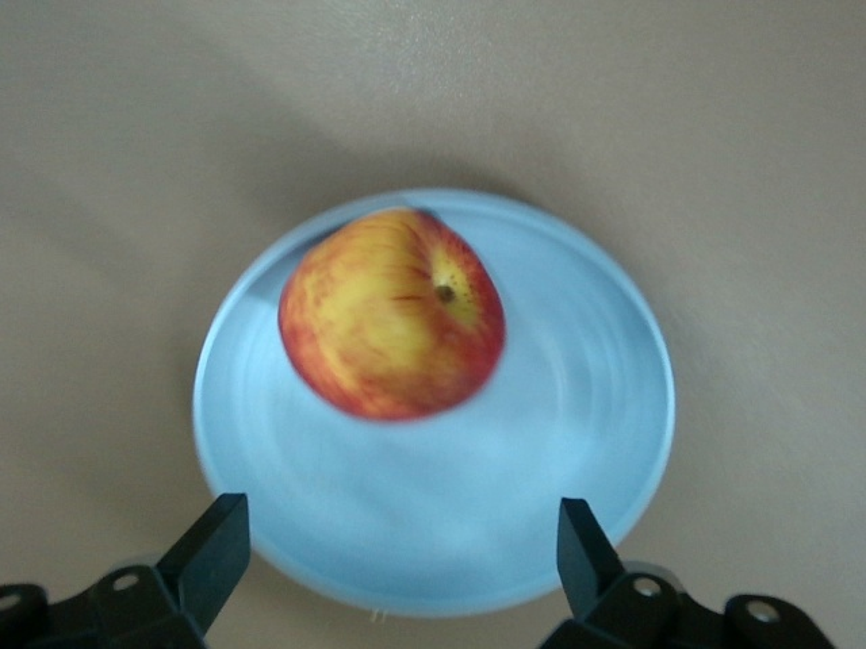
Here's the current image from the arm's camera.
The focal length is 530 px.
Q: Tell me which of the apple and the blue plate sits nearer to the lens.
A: The apple is the nearer one.
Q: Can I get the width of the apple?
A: Probably around 6.8 cm.
